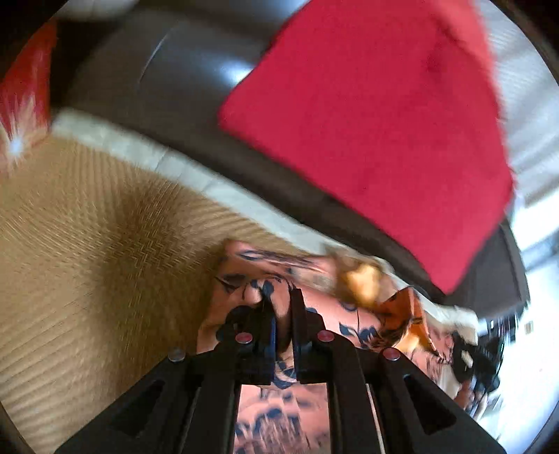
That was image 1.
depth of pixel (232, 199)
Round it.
0.25 meters or so.
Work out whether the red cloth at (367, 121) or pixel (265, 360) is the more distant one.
The red cloth at (367, 121) is farther.
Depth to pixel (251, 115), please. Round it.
I'd estimate 0.23 meters.
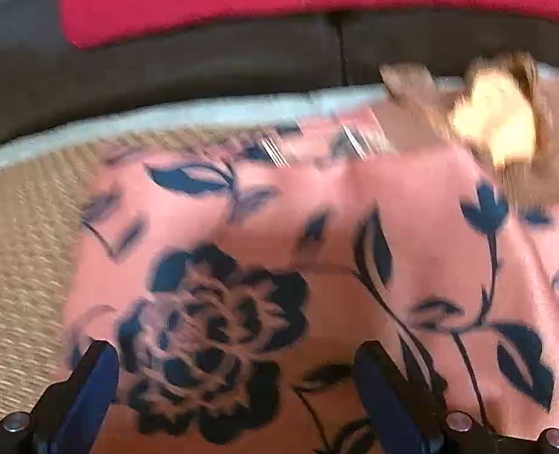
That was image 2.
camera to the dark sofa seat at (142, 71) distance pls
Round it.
The dark sofa seat at (142, 71) sits about 0.27 meters away.
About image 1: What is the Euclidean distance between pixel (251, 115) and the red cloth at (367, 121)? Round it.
0.16 meters or so.
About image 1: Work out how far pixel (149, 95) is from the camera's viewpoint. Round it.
Depth: 0.18 meters.
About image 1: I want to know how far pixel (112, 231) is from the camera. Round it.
Approximately 0.16 meters.
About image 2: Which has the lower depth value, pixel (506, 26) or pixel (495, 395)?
Pixel (495, 395), I think.
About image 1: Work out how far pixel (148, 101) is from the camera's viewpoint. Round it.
Pixel (148, 101) sits about 0.19 meters away.
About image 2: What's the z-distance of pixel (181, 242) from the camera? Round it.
Estimated at 0.19 meters.
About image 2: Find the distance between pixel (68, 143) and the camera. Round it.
The camera is 0.29 meters from pixel (68, 143).
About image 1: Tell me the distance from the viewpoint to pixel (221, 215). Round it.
It's roughly 0.23 meters from the lens.
